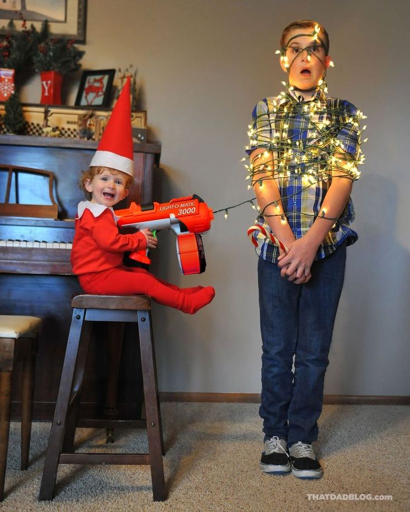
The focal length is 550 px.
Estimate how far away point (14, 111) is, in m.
2.29
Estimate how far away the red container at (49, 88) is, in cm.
244.3
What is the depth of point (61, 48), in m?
2.47
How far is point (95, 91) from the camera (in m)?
2.50
